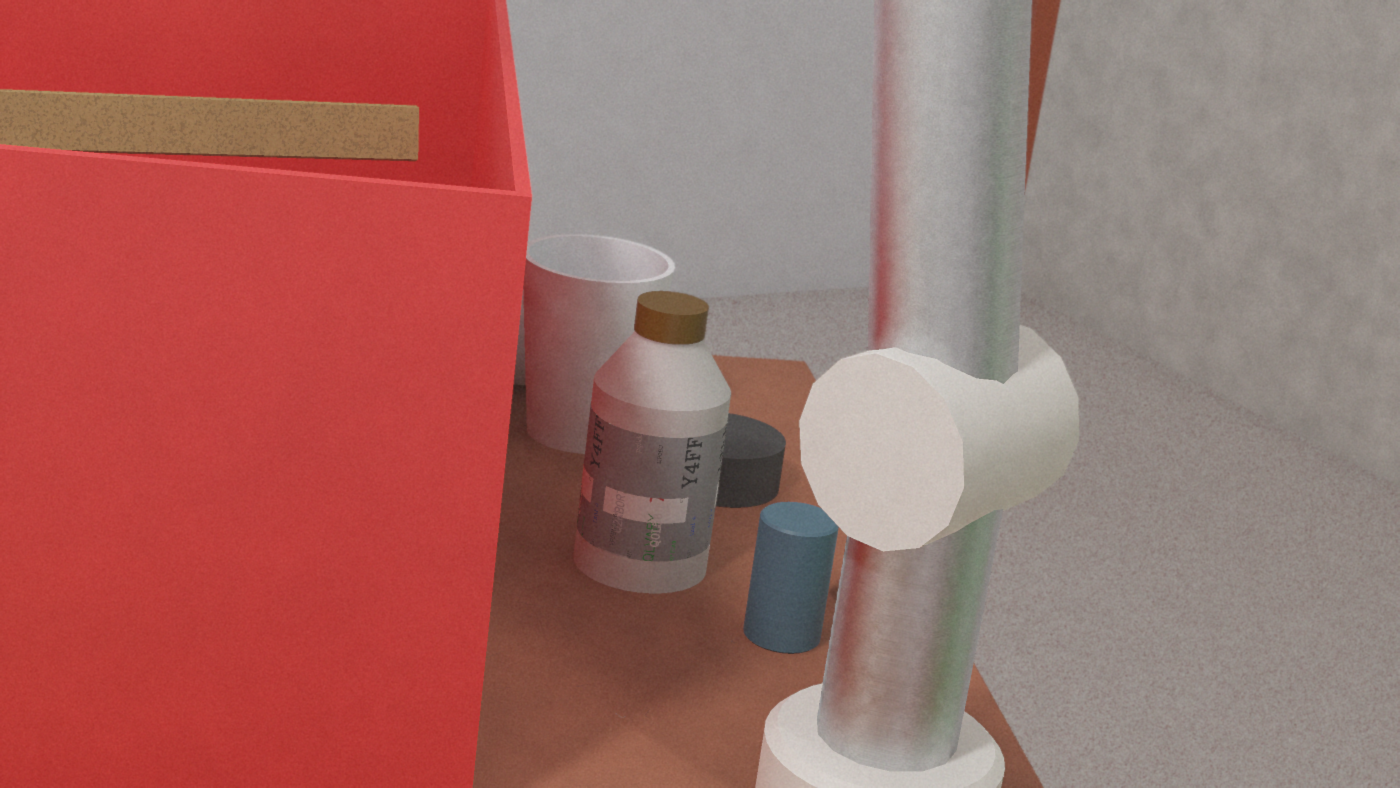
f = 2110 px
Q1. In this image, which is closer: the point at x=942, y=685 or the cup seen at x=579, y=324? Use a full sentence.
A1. Looking at the point at x=942, y=685 and the cup seen at x=579, y=324, the camera sits closer to the point at x=942, y=685.

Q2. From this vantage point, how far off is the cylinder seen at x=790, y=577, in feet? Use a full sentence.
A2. Looking through the camera, the cylinder seen at x=790, y=577 is about 2.8 ft away.

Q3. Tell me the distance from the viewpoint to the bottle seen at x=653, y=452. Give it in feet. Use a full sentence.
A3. The scene depth at the bottle seen at x=653, y=452 is 2.8 ft.

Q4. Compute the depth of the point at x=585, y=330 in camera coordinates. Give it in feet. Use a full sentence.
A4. The point at x=585, y=330 appears at a camera distance of 3.3 ft.

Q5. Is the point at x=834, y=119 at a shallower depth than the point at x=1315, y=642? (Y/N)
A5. N.

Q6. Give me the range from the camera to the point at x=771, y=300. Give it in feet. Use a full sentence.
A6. The point at x=771, y=300 is at a depth of 13.2 ft.

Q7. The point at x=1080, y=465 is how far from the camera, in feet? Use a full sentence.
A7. Seen from the camera, the point at x=1080, y=465 lies at a depth of 11.2 ft.

